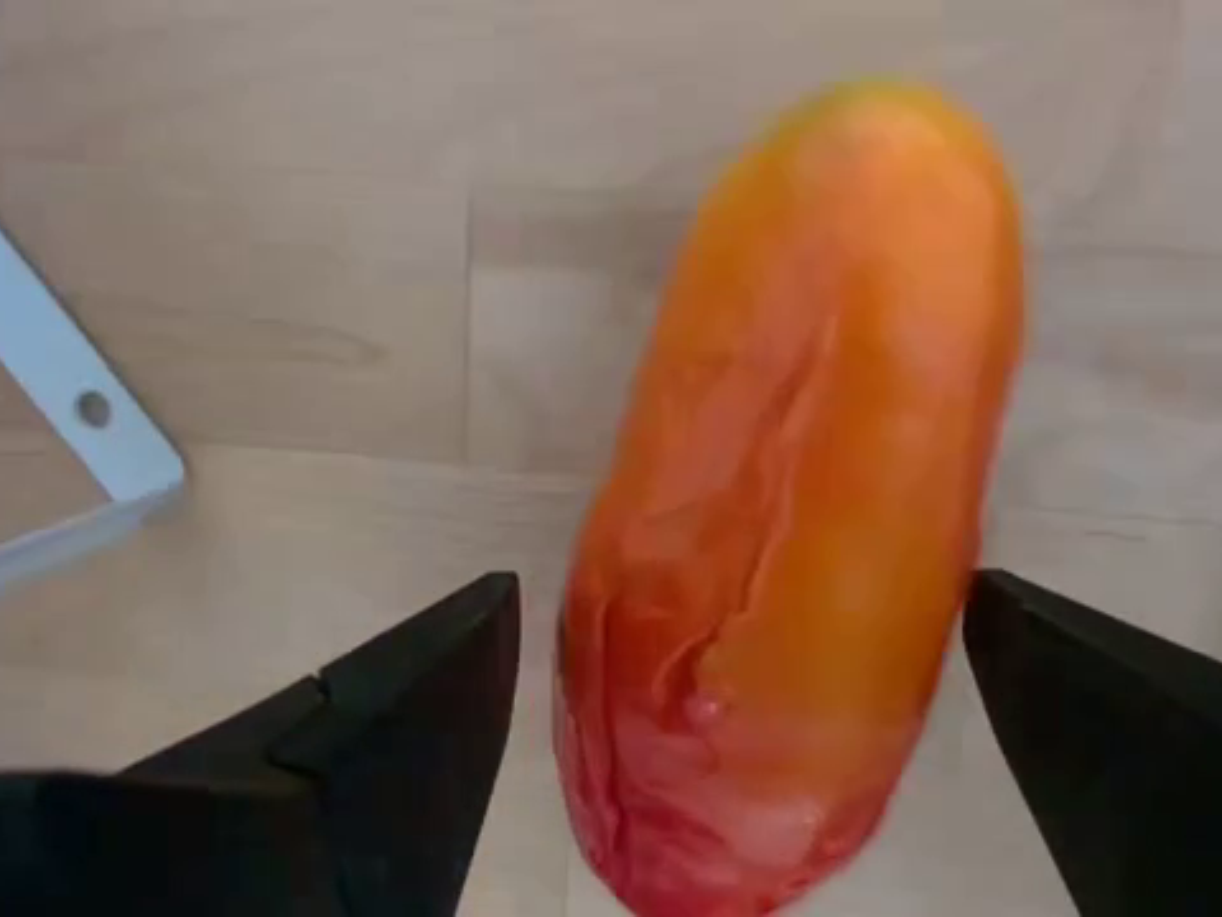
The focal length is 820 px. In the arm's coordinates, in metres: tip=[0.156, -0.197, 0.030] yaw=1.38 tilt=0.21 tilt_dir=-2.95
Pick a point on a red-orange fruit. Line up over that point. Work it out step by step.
Red-orange fruit: pixel (798, 485)
Going straight down, the gripper lands at: (740, 601)
Offset right in the image ≈ 0.006 m
Offset up in the image ≈ 0.018 m
Image right, in the arm's axes = (cos(yaw), sin(yaw)) = (cos(1.38), sin(1.38)) = (0.190, 0.982)
Image up, in the arm's axes = (-sin(yaw), cos(yaw)) = (-0.982, 0.190)
Move = offset right × image right + offset up × image up = 0.006 × (0.190, 0.982) + 0.018 × (-0.982, 0.190) = (-0.017, 0.009) m
Target = tip + move = (0.156, -0.197) + (-0.017, 0.009) = (0.139, -0.188) m
Length of the move = √((-0.017)² + 0.009²) = 0.019 m
Lined up to begin with (within 0.02 m)? 0.019 < 0.02, so yes
